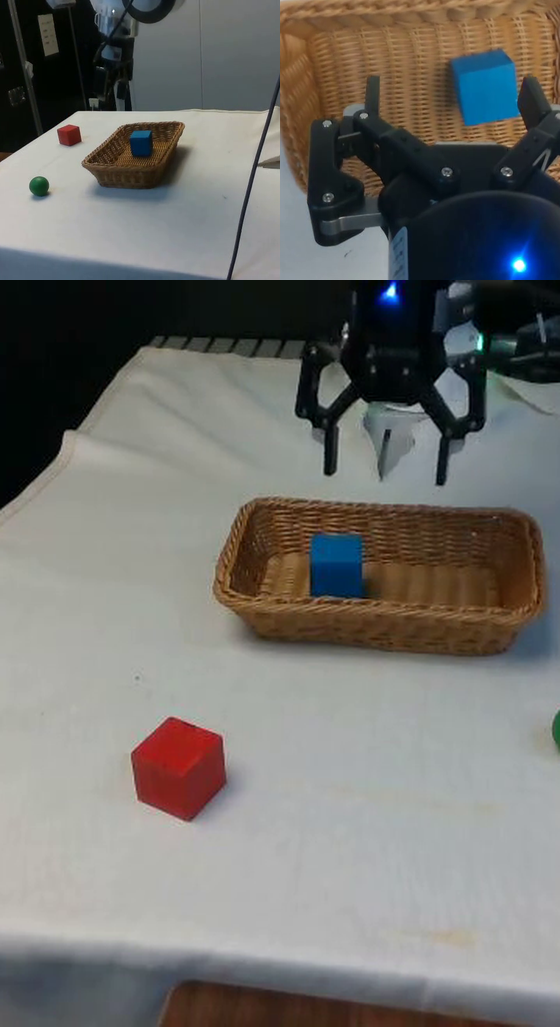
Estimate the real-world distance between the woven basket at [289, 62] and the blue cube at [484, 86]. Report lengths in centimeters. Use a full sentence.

The 3D distance between the woven basket at [289, 62] and the blue cube at [484, 86] comes to 17.3 centimetres.

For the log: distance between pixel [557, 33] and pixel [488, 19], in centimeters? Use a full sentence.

The segment joining pixel [557, 33] and pixel [488, 19] has a length of 6.8 centimetres.

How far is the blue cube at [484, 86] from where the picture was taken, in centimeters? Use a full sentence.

Along the camera's viewing axis, the blue cube at [484, 86] is 35.5 centimetres out.

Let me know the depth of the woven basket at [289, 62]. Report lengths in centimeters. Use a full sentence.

The woven basket at [289, 62] appears at a camera distance of 35.3 centimetres.

